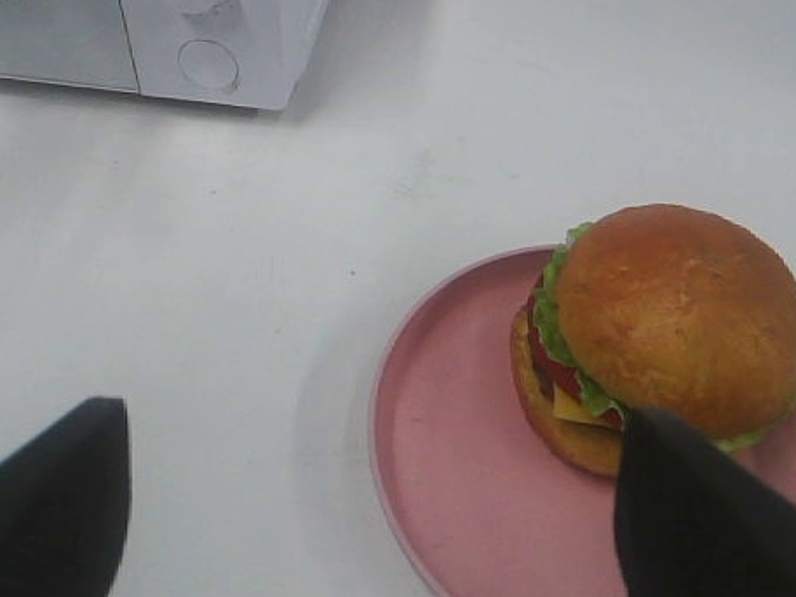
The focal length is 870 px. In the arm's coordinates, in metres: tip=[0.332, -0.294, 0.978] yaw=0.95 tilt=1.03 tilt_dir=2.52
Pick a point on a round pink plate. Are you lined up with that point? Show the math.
Round pink plate: at (471, 462)
Spot straight below the gripper: below the image
Offset right in the image ≈ 0.043 m
Offset up in the image ≈ 0.106 m
Image right, in the arm's axes = (cos(yaw), sin(yaw)) = (cos(0.95), sin(0.95)) = (0.582, 0.813)
Image up, in the arm's axes = (-sin(yaw), cos(yaw)) = (-0.813, 0.582)
Move = offset right × image right + offset up × image up = 0.043 × (0.582, 0.813) + 0.106 × (-0.813, 0.582) = (-0.061, 0.097) m
Target = tip + move = (0.332, -0.294) + (-0.061, 0.097) = (0.271, -0.197) m
Length of the move = √((-0.061)² + 0.097²) = 0.115 m
Lined up (within 0.02 m)? 0.115 ≥ 0.02, so no
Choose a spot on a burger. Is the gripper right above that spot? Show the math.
Burger: at (671, 324)
Spot straight below the gripper: below the image
Offset right in the image ≈ 0.107 m
Offset up in the image ≈ 0.116 m
Image right, in the arm's axes = (cos(yaw), sin(yaw)) = (cos(0.95), sin(0.95)) = (0.582, 0.813)
Image up, in the arm's axes = (-sin(yaw), cos(yaw)) = (-0.813, 0.582)
Move = offset right × image right + offset up × image up = 0.107 × (0.582, 0.813) + 0.116 × (-0.813, 0.582) = (-0.032, 0.155) m
Target = tip + move = (0.332, -0.294) + (-0.032, 0.155) = (0.300, -0.139) m
Length of the move = √((-0.032)² + 0.155²) = 0.158 m
Lined up (within 0.02 m)? 0.158 ≥ 0.02, so no
